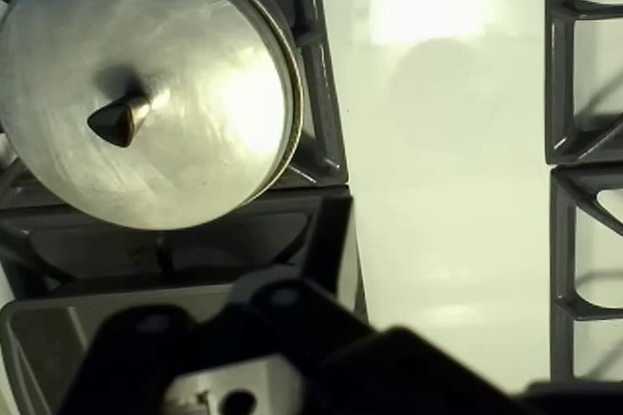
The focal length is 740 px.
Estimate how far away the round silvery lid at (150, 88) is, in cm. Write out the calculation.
Real size ≈ 15.8 cm
Endpoints: (4, 19), (290, 154)
Size in the image = √((290 - 4)² + (154 - 19)²) = 316 px
Distance = focal length × real size / size in the image = 740 × 15.8 / 316 = 37.0 cm
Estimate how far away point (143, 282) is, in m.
0.49
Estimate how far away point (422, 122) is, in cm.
50.2
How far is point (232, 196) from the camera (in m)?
0.41
